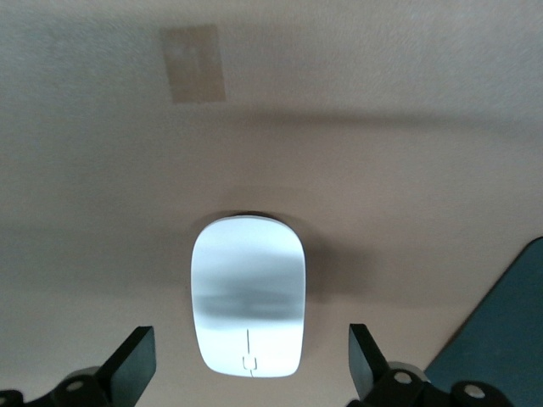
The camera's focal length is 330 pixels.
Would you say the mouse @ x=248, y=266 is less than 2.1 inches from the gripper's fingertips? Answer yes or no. yes
